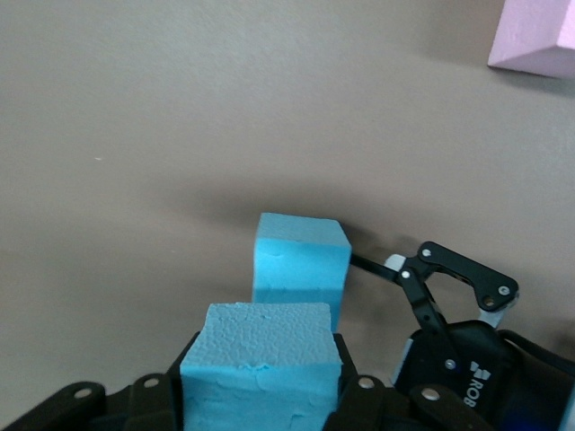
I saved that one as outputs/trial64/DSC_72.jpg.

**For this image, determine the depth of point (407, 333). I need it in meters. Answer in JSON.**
{"answer_m": 0.303}

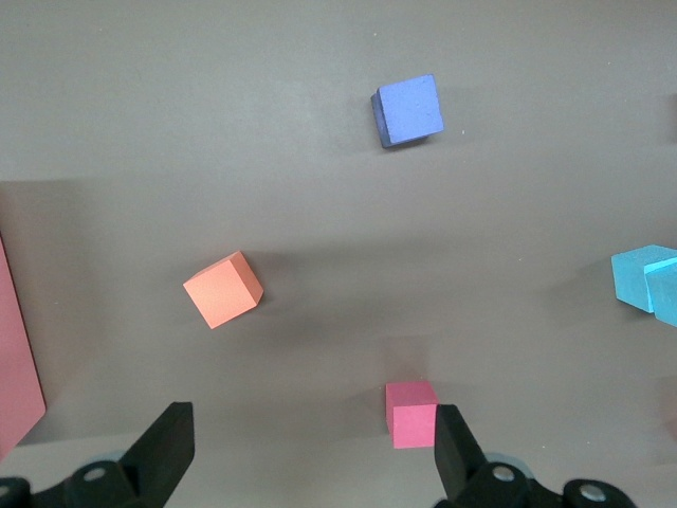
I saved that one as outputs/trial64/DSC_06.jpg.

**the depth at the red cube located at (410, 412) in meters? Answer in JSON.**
{"answer_m": 0.503}

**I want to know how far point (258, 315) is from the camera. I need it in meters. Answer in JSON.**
{"answer_m": 0.525}

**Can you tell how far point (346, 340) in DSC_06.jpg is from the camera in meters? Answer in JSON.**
{"answer_m": 0.539}

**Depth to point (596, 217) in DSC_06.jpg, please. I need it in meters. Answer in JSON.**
{"answer_m": 0.525}

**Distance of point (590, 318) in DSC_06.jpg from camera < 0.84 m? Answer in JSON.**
{"answer": true}

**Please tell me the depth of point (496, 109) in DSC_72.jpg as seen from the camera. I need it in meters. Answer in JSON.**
{"answer_m": 0.252}

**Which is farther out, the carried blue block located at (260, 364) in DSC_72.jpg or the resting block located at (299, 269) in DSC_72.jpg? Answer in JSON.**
{"answer": "resting block"}

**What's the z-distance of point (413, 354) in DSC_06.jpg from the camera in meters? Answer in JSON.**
{"answer_m": 0.549}

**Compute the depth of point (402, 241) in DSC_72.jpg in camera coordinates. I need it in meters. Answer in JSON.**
{"answer_m": 0.279}

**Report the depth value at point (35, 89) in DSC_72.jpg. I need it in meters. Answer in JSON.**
{"answer_m": 0.239}

